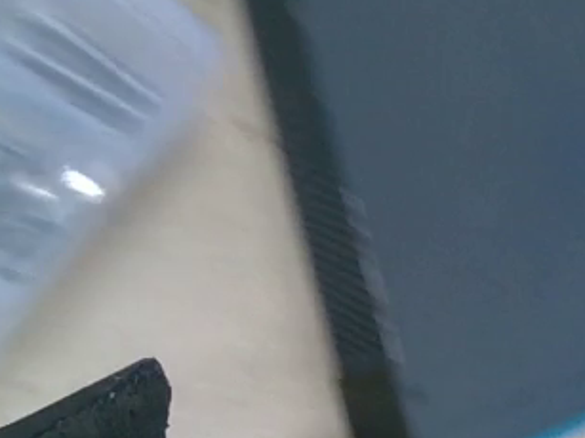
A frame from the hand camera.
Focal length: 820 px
Query: Compute the depth of the spot at (578, 145) in camera coordinates. I need it in metres. Format: JSON
Result: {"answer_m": 0.327}
Query: How far off is the spot at (25, 254) from whoever took this picture (metres)? Format: JSON
Result: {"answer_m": 0.272}
Query: Estimate how far from the lens the switch located at (559, 113) is. I need it in metres. Format: JSON
Result: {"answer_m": 0.326}
Query: Which has the larger depth value, the spot at (141, 197) or the spot at (54, 423)? Format: JSON
Result: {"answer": "spot at (141, 197)"}
